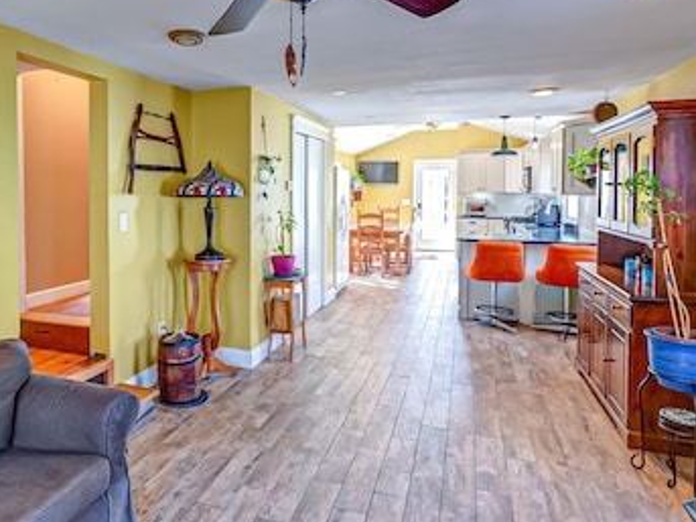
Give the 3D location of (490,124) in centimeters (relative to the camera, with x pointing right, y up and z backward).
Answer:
(256, 263, -1046)

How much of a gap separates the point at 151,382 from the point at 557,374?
324cm

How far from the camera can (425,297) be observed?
760 centimetres

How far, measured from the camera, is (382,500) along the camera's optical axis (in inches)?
109

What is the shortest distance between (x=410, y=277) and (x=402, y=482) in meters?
6.31

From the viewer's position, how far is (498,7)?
252cm

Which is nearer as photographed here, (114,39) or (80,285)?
(114,39)

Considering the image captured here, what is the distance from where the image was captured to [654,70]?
4114mm

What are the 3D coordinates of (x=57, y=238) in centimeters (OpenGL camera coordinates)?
(-254, 18, -416)

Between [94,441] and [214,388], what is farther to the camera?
[214,388]

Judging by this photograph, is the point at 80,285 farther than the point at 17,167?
Yes

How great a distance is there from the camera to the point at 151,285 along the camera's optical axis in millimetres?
3828

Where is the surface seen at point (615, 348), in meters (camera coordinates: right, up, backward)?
(1.60, -0.51, -3.76)

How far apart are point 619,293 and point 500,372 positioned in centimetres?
136

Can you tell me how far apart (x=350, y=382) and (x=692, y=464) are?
2.04m

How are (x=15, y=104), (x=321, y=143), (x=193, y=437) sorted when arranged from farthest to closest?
(x=321, y=143), (x=193, y=437), (x=15, y=104)

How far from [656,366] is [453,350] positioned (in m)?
2.35

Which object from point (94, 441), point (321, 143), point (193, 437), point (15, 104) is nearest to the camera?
point (94, 441)

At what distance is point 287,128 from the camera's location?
5.07 metres

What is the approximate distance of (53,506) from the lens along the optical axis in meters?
1.73

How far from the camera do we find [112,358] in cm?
335

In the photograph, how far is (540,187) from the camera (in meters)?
8.81

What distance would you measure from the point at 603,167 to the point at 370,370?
2.37m
